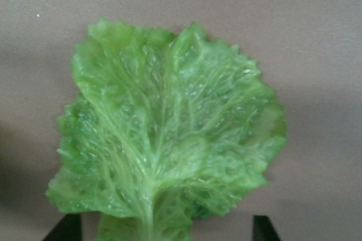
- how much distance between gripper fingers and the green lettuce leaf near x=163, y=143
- My estimate: 4.6 cm.
